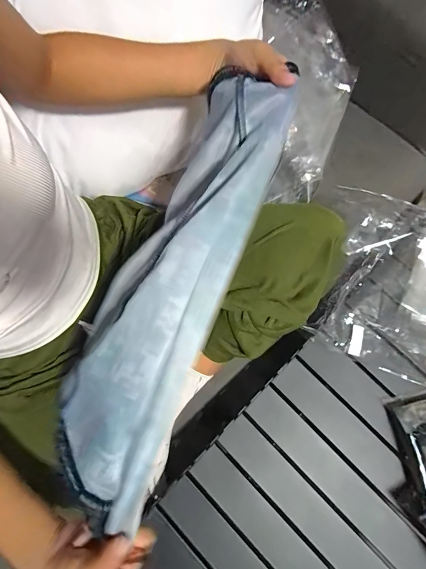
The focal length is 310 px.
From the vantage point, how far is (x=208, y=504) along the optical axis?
42.8 centimetres

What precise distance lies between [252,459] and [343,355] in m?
0.20

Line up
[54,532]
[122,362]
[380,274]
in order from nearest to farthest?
[122,362]
[54,532]
[380,274]

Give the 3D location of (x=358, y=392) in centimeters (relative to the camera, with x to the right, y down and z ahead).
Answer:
(21.9, 16.3, 46.3)

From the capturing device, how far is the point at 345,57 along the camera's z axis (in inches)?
22.50

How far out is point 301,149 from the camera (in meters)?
0.58

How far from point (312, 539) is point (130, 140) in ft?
2.03

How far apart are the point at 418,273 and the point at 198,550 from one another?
20.41 inches

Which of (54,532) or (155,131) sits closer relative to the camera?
(54,532)

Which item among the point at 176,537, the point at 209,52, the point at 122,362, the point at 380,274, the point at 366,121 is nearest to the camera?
the point at 122,362

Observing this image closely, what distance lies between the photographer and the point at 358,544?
0.41 metres

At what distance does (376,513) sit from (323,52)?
74.1 cm

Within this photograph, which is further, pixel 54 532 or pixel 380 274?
pixel 380 274

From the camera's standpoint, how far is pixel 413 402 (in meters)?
0.45

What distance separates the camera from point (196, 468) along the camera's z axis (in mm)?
438

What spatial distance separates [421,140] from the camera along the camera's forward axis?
1.953 feet

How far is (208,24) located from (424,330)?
53.3 cm

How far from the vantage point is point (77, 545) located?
0.29m

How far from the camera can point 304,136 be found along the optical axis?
22.97 inches

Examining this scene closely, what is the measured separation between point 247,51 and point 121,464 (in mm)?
412

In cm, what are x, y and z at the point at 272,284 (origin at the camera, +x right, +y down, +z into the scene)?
(7.7, 0.1, 40.5)

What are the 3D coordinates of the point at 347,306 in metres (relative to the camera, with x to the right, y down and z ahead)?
(0.215, 0.036, 0.499)

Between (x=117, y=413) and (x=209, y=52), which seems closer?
(x=117, y=413)
